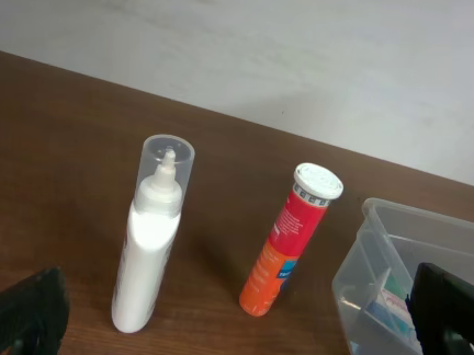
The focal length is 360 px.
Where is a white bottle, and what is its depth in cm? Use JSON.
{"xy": [169, 152], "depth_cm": 20.0}
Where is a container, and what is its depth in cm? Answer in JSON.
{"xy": [408, 236], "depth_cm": 32.7}
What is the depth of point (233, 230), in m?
0.378
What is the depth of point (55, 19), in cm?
53.8
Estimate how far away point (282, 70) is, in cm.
59.5
